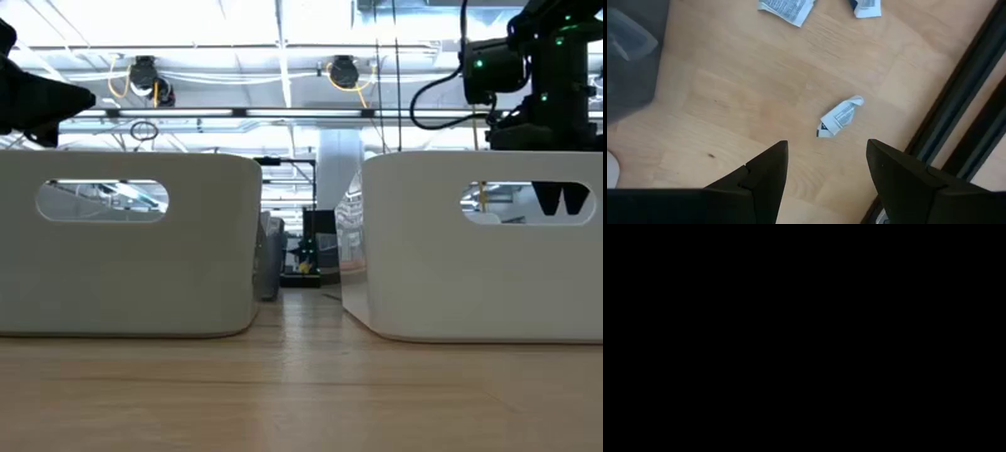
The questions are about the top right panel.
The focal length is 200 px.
1. Along the approach direction, how far must the gripper still advance to reach the black frame rail located at [962, 106]? Reply in plain English.
Ignoring sideways offset, the black frame rail located at [962, 106] is ahead of the fingertips along the tool axis by 9.4 centimetres.
2. Which side would I find the black frame rail located at [962, 106] on relative to my fingers, left or right? Reply in plain English.
Horizontally, the black frame rail located at [962, 106] is offset from the gripper to the right.
3. find the forward offset of the crumpled white packet located at [839, 117] from the fingertips along the gripper's pointing direction
Reply in plain English.
Along the gripper's pointing direction, the crumpled white packet located at [839, 117] lies ahead of the fingertips by 9.9 centimetres.
4. aligned with the crumpled white packet located at [839, 117] within 5 centimetres?
yes
